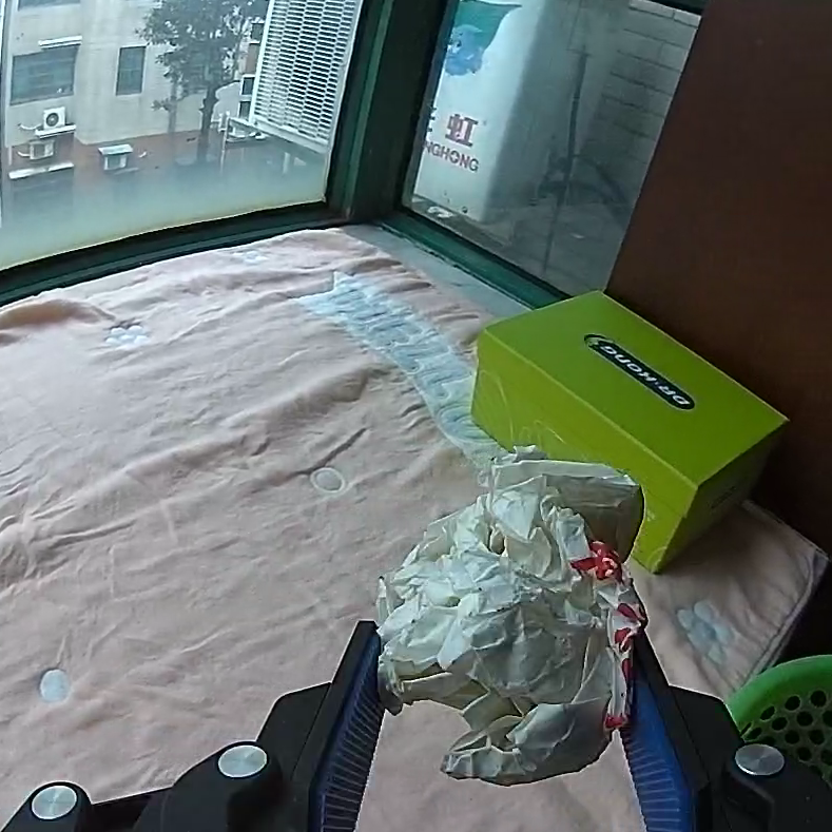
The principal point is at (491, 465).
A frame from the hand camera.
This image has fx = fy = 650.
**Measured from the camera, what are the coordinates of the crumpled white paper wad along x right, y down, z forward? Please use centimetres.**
(0.3, 2.1, 9.8)

